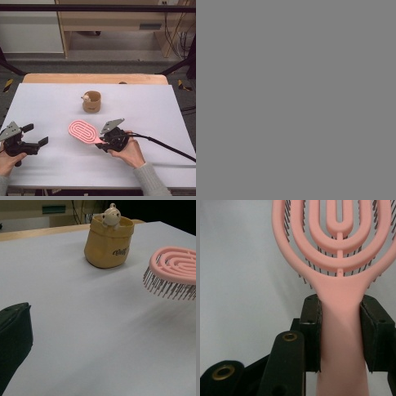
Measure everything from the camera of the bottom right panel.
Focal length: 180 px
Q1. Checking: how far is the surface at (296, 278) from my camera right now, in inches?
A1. About 6.8 inches

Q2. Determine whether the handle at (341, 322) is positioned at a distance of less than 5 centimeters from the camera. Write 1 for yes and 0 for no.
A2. 0

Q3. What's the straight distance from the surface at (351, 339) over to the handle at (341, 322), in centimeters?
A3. About 0.8 centimeters

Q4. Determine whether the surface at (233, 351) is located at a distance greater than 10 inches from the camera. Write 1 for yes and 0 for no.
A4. 0

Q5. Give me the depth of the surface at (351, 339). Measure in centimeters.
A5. About 7.1 centimeters

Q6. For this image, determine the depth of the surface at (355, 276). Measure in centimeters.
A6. About 7.5 centimeters

